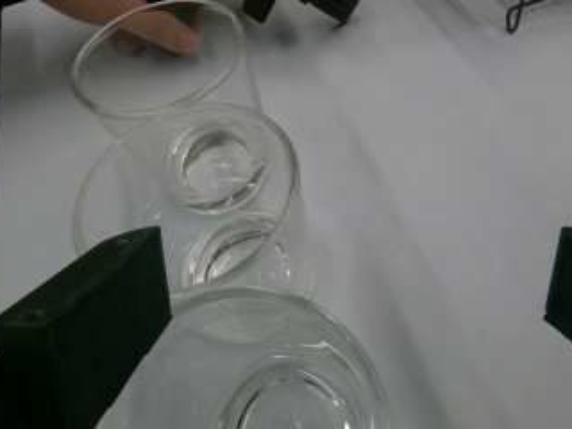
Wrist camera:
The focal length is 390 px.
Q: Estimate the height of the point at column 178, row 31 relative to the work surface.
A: 3.8 cm
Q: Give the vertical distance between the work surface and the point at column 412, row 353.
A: 0.0 cm
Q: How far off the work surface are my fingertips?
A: 8.1 cm
